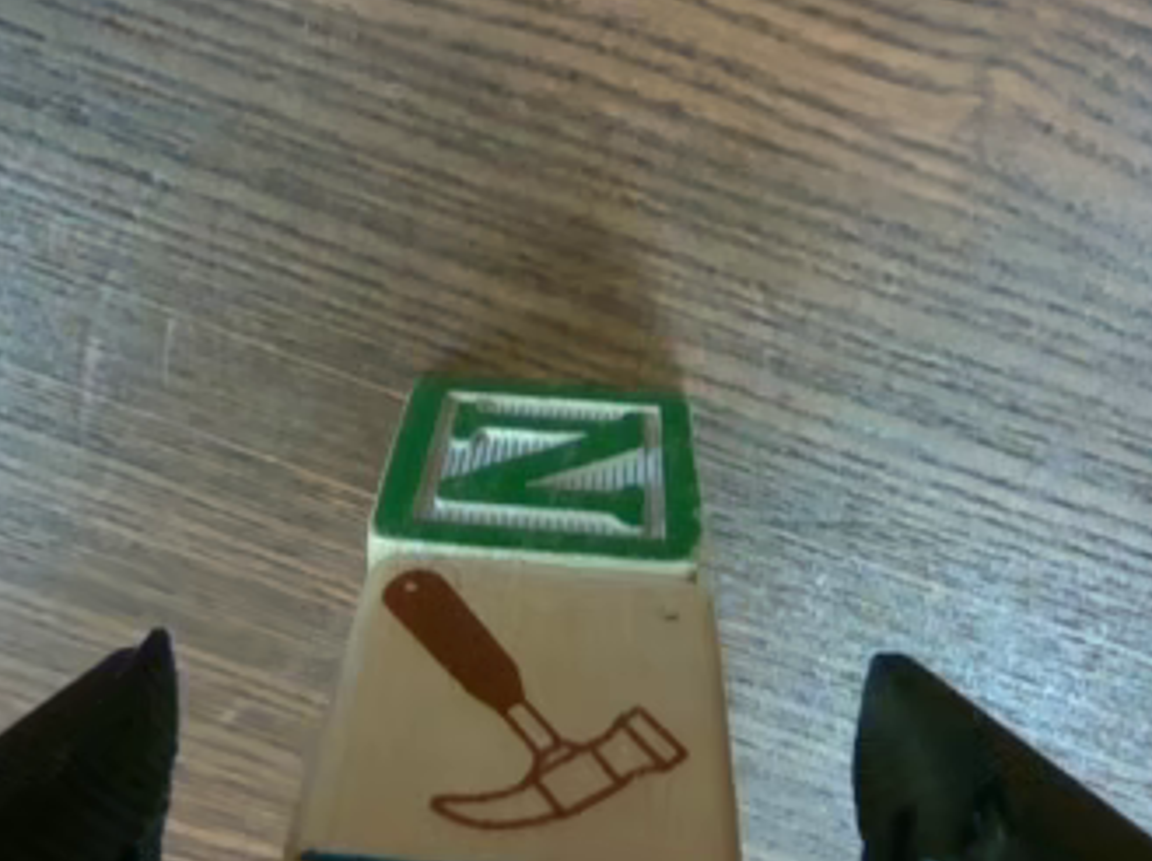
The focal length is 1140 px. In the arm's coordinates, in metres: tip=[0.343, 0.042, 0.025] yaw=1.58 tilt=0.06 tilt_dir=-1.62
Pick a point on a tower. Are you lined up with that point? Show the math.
Tower: pixel (533, 582)
Where the gripper would land: (532, 464)
Gap right in the image ≈ 0.001 m
Gap up in the image ≈ 0.012 m, ignoring height (the point only appears below the landing spot because of the viewpoint)
Image right, in the arm's axes = (cos(yaw), sin(yaw)) = (cos(1.58), sin(1.58)) = (-0.009, 1.000)
Image up, in the arm's axes = (-sin(yaw), cos(yaw)) = (-1.000, -0.009)
Move = gap right · image right + gap up · image up = 0.001 · (-0.009, 1.000) + 0.012 · (-1.000, -0.009) = (-0.012, 0.001) m
Target = tip + move = (0.343, 0.042) + (-0.012, 0.001) = (0.331, 0.043) m
Length of the move = √((-0.012)² + 0.001²) = 0.012 m
Lined up (within 0.02 m)? 0.012 < 0.02, so yes
